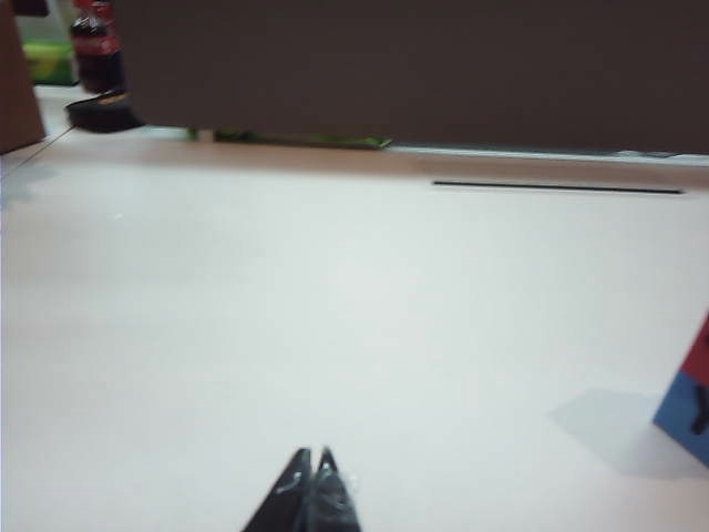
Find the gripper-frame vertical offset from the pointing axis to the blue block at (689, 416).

5.8 in down

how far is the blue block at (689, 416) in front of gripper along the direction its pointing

6.3 in

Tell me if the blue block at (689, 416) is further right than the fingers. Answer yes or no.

yes

